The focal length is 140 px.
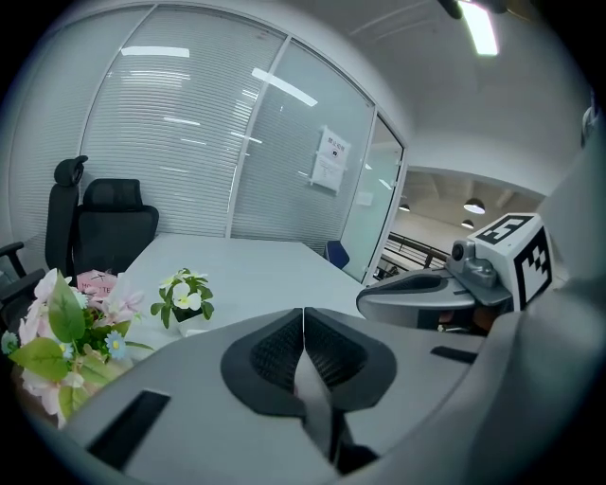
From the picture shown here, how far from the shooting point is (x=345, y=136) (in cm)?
109.6

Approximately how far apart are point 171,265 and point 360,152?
1.678 metres

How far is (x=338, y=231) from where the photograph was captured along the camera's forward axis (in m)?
1.443

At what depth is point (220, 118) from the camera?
617 millimetres

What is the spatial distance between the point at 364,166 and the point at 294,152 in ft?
2.690

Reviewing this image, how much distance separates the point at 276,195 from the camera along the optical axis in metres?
0.984

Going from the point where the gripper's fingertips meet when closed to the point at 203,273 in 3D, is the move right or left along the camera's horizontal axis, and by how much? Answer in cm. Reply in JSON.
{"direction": "left", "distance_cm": 37.7}

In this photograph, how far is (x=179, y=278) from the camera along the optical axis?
0.218 m

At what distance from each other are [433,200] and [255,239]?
4.055m

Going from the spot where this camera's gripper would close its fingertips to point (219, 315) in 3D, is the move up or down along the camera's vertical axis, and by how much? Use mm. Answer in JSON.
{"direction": "down", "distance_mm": 147}

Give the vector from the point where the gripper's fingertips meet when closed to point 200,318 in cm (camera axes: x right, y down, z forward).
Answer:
(-22.3, 11.2, 13.4)

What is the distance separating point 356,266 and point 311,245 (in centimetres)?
106.2

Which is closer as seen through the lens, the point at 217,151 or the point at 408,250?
the point at 217,151

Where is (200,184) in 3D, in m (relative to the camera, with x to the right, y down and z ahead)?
(-0.592, -0.330, 0.702)

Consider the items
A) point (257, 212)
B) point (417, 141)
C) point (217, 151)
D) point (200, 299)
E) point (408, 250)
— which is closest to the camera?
point (200, 299)

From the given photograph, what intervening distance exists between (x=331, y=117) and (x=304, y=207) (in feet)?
2.671

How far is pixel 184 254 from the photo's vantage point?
1.768 ft

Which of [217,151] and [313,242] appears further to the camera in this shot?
[313,242]

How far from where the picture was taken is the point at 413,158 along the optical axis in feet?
5.557

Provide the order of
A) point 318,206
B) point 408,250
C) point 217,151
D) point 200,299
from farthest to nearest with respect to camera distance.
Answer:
point 408,250 > point 318,206 > point 217,151 > point 200,299

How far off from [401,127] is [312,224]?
1.916 meters

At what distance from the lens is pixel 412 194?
3154 mm

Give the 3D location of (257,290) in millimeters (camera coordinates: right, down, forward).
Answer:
(-156, 174, 474)

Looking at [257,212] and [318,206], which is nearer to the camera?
[257,212]

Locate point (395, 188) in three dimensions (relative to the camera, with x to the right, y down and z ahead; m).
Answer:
(1.413, -0.783, 1.871)

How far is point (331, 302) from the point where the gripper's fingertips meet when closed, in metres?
0.447

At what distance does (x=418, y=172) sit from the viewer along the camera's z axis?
1.979 meters
